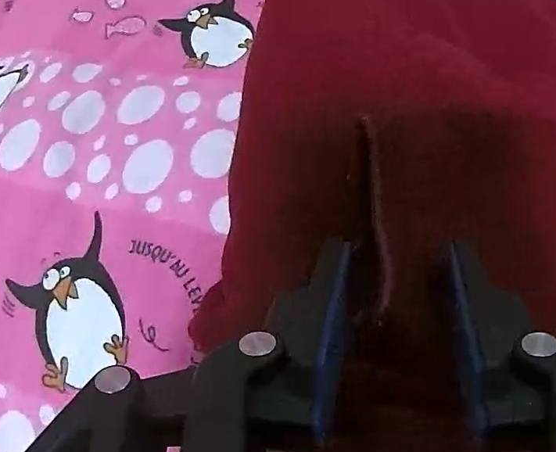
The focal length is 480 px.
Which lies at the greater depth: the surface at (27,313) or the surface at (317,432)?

The surface at (27,313)

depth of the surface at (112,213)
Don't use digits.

Sixteen centimetres

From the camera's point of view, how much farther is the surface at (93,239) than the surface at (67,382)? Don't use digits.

Two centimetres

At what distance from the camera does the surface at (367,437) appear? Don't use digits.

Ten centimetres

